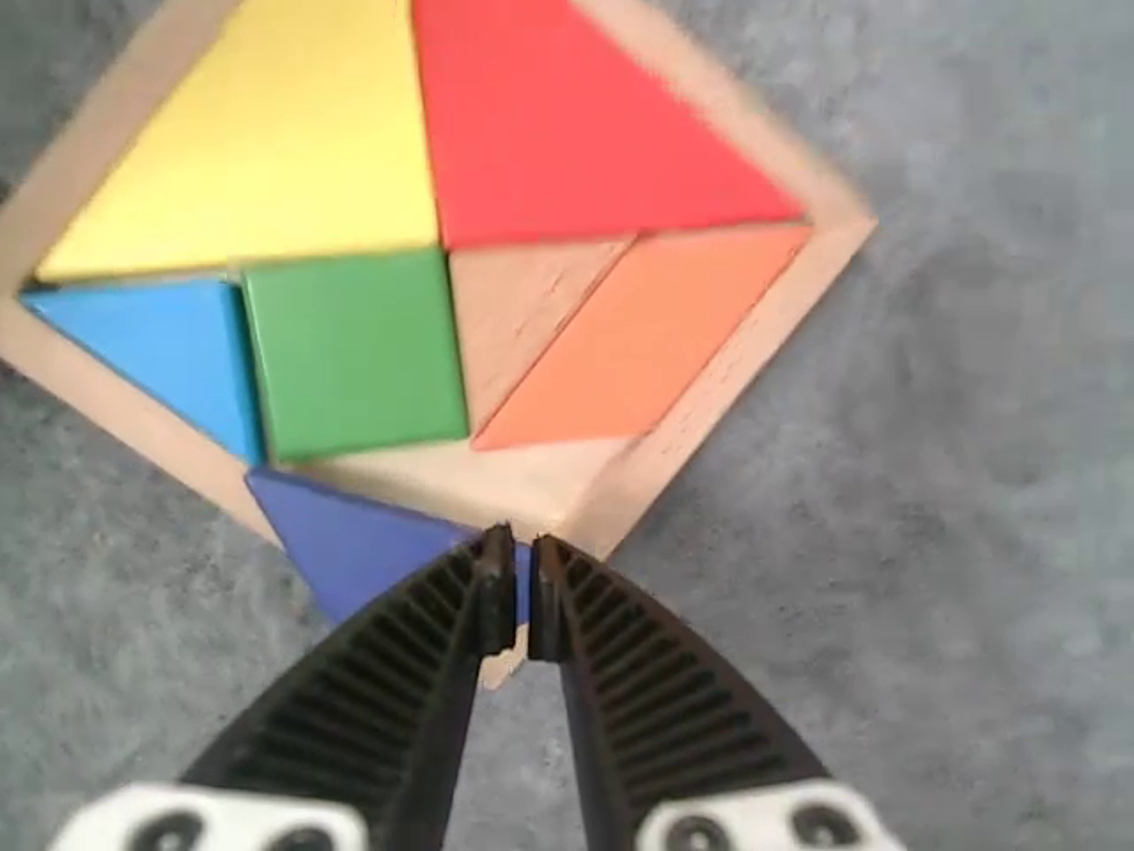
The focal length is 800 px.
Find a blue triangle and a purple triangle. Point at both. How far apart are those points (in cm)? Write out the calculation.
Blue triangle: at (151, 337), depth ~ 14.3 cm
Purple triangle: at (355, 530), depth ~ 14.1 cm
Gap in the image plane ~ 5.0 cm
Depth gap = 14.3 - 14.1 = 0.2 cm
Distance = sqrt(gap in the image plane**2 + depth gap**2) = sqrt(5.0**2 + 0.2**2) = 5.0 cm
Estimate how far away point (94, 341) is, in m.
0.14
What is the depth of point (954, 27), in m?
0.16
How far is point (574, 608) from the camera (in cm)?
11.1
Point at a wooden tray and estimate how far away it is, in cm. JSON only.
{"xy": [847, 227], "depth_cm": 15.4}
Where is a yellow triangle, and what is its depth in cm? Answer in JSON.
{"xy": [282, 140], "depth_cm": 13.9}
